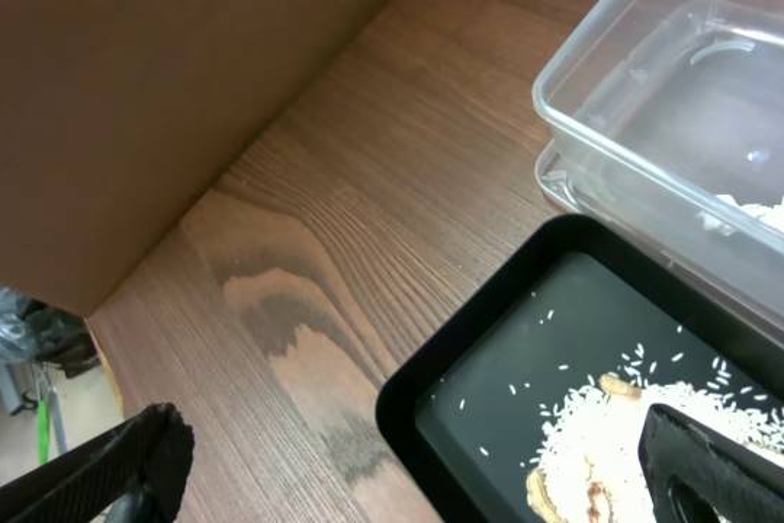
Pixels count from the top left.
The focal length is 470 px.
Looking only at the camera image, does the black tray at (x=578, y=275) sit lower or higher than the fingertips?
higher
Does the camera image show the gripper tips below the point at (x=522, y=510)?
no
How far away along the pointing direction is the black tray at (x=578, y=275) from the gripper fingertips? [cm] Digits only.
21.2
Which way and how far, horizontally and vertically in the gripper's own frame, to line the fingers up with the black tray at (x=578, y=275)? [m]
0.110 to the right, 0.076 down
